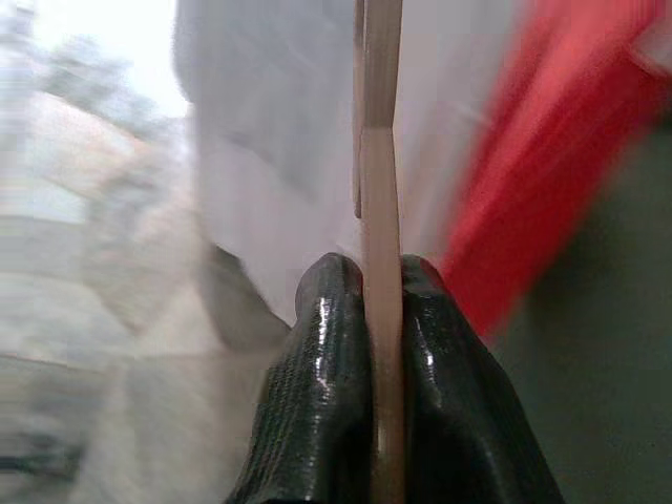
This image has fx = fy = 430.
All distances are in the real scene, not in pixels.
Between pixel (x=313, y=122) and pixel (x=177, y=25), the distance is 9.8in.
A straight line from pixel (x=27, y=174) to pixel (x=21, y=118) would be 7.4in long.
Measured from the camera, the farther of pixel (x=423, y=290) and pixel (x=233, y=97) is pixel (x=233, y=97).
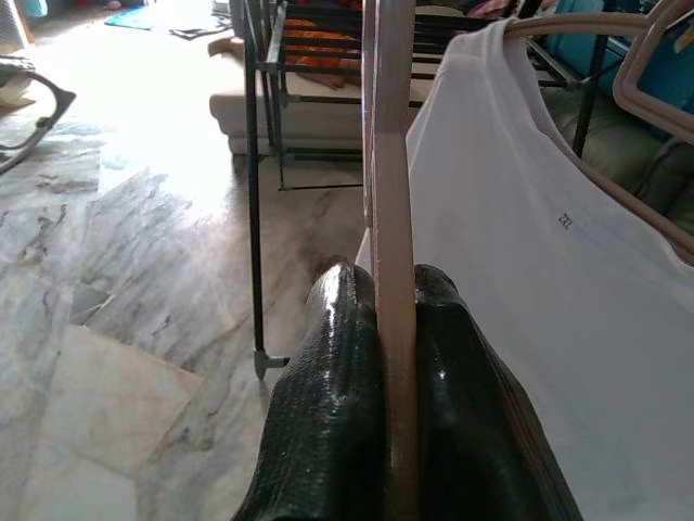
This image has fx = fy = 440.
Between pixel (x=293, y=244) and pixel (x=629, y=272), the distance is 38.0in.
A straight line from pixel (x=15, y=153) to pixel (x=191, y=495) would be 47.9in long.
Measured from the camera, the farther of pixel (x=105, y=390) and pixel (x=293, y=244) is pixel (x=293, y=244).
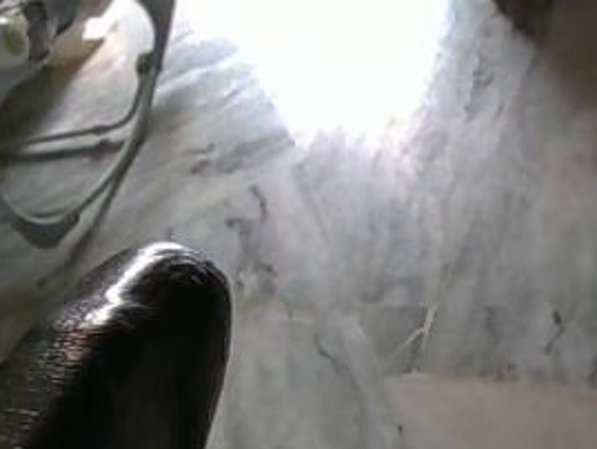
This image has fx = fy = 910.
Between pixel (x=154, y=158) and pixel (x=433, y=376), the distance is 27.5in.
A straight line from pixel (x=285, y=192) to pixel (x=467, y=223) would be 11.9in long.
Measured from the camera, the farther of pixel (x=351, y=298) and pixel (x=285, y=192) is pixel (x=285, y=192).
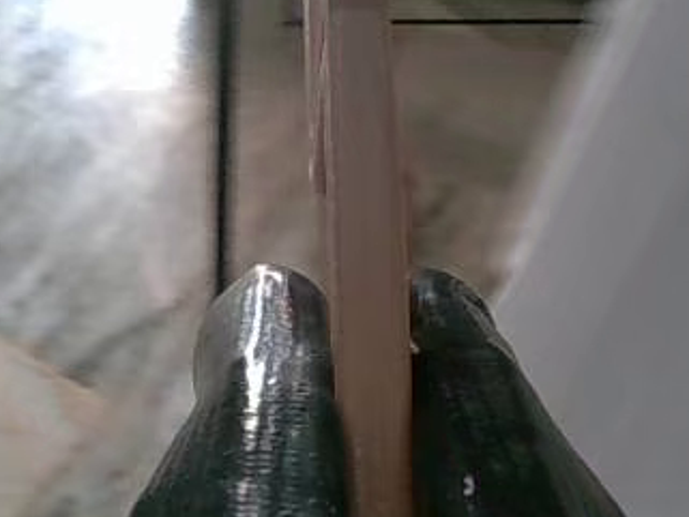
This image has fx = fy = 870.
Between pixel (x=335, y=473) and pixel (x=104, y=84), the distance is 44.8in.
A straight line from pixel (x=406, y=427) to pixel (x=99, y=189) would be 38.7in long.
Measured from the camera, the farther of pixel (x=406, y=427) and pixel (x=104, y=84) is pixel (x=104, y=84).
